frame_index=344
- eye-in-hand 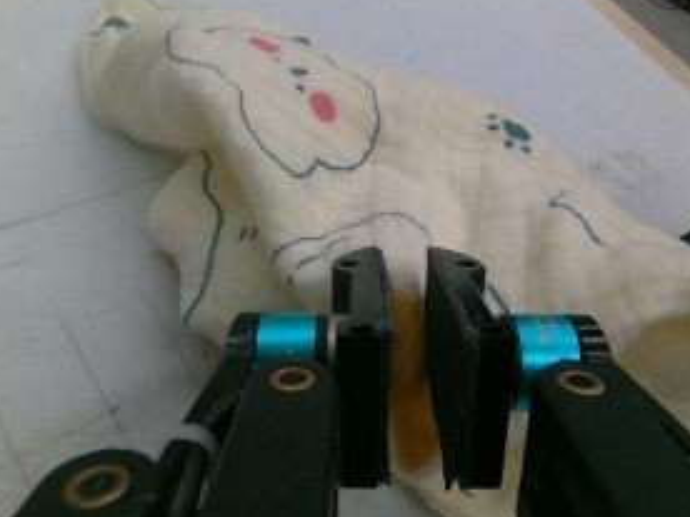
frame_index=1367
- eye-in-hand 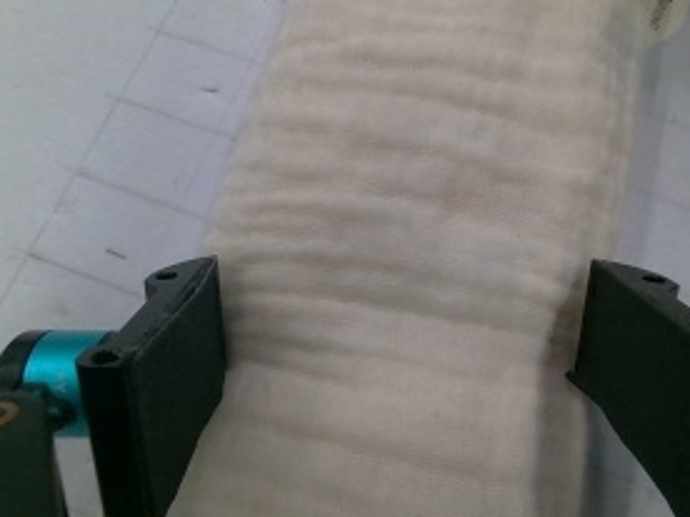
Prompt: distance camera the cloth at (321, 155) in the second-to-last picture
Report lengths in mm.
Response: 146

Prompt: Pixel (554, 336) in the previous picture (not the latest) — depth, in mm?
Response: 79

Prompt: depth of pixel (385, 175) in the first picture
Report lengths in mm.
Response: 160

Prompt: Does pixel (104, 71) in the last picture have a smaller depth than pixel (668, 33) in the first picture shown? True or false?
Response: true

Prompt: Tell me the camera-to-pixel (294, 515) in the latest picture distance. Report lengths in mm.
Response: 83

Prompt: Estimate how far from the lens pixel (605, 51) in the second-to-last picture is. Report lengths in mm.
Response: 344

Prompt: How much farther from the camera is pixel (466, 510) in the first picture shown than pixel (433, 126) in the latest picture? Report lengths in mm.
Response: 25

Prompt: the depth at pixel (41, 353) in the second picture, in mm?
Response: 71

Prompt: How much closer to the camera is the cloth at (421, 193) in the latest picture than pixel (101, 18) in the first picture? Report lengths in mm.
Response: 95

